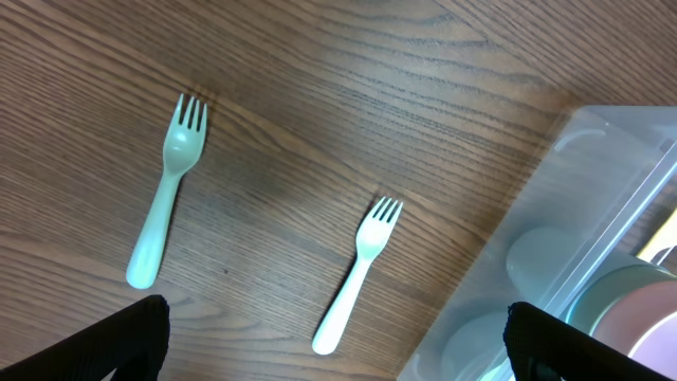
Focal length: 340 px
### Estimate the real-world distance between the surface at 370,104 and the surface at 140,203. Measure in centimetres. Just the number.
18.5

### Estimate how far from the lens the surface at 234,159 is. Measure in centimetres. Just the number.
24.9

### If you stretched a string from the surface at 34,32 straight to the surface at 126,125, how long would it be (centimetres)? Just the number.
7.3

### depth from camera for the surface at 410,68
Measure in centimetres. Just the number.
23.8

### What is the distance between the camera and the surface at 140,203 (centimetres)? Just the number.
25.4

